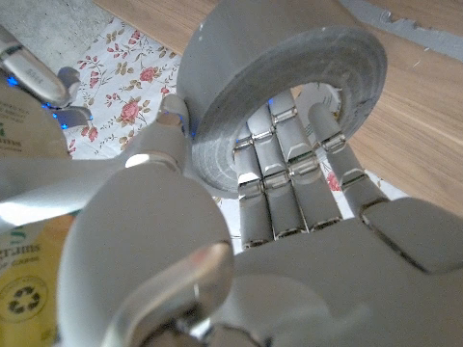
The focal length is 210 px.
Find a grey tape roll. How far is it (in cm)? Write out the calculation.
Position in the image: (270, 44)
Edge pixels: (190, 118), (362, 29)
Span in the image = sqrt((362 - 190)**2 + (118 - 29)**2) = 194 px
Physical span ~ 8.3 cm
Depth = focal length * physical span / span in the image = 210 * 8.3 / 194 = 9.0 cm
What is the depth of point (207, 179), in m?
0.129
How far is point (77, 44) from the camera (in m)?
0.759
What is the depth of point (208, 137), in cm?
10.8
